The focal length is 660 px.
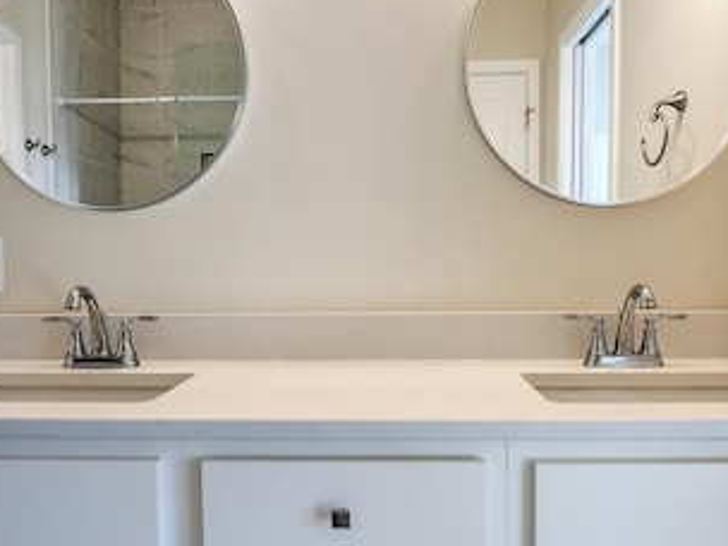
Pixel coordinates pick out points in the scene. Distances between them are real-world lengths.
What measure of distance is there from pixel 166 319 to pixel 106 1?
70 centimetres

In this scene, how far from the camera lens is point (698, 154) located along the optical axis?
4.52ft

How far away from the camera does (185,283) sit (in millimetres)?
1434

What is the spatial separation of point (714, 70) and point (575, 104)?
29 cm

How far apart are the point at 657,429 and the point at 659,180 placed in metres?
0.69

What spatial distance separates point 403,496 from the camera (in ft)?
2.91

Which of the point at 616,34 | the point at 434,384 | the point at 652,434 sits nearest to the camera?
the point at 652,434

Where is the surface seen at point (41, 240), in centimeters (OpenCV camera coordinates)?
(-70, -7, 144)

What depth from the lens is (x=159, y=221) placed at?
56.3 inches

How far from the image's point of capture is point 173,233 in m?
1.43

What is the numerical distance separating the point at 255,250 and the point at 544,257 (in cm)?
62

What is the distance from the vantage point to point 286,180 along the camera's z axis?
1415mm

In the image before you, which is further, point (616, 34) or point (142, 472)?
point (616, 34)

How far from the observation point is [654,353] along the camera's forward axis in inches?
51.3

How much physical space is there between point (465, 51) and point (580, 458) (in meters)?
0.87

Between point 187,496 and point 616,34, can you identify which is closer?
point 187,496

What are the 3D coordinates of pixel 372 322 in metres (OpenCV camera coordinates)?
(0.02, 0.10, 1.38)

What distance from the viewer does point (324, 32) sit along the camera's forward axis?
4.60 ft

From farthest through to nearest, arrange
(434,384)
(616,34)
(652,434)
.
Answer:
(616,34)
(434,384)
(652,434)

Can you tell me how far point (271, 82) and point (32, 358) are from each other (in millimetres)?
779

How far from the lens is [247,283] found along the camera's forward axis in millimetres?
1427

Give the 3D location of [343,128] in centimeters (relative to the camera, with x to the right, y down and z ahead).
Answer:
(-4, -31, 141)

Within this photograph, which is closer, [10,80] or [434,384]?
[434,384]
